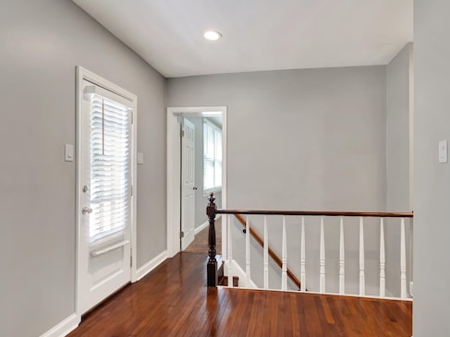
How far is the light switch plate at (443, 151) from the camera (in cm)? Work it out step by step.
Endpoints: (442, 140), (442, 163)
Real size ≈ 12.4 cm
Apparent size = 163 − 140 = 23 px
Focal length ≈ 260 px
Distance from the camera = focal length × real size ÷ apparent size = 260 × 12.4 ÷ 23 = 140.2 cm
